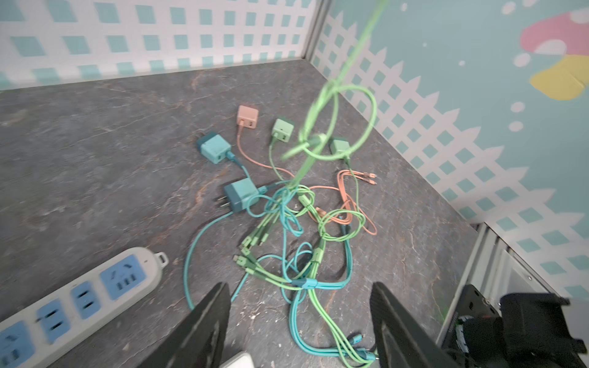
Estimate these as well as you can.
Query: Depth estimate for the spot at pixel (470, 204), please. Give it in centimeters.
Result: About 54.9 cm
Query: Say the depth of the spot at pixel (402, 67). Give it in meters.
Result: About 0.553 m
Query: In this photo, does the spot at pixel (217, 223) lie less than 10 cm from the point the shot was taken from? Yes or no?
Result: No
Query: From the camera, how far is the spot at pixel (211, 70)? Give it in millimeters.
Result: About 515 mm
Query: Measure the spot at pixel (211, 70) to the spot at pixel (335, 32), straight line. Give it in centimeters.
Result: About 40.7 cm
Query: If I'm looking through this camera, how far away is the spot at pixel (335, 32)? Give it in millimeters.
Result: About 657 mm
